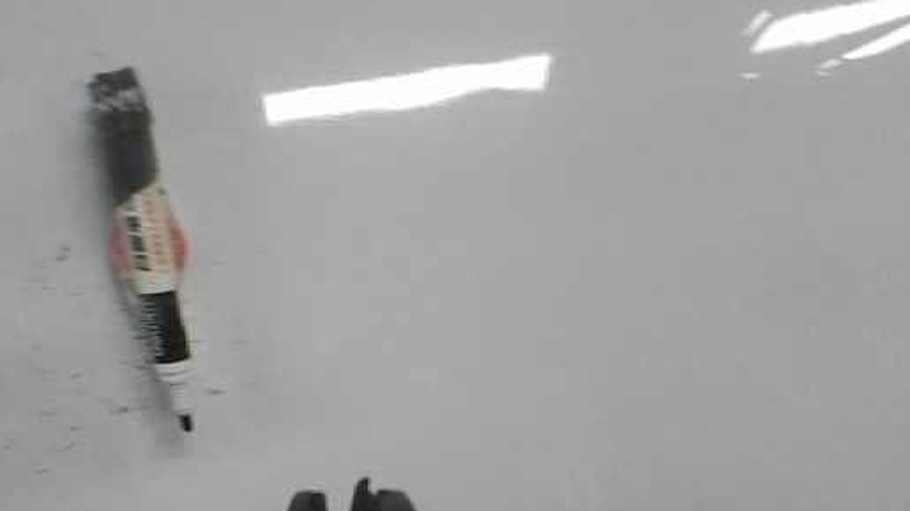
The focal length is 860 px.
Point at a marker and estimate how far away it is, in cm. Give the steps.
Pixel: (147, 244)
Endpoints: (124, 70), (171, 408)
Apparent size = sqrt((171 - 124)^2 + (408 - 70)^2) = 341 px
Real size ≈ 13.6 cm
Depth = focal length * real size / apparent size = 860 * 13.6 / 341 = 34.3 cm
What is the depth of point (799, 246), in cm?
39.1
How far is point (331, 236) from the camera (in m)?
0.360
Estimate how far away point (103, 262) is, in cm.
34.9
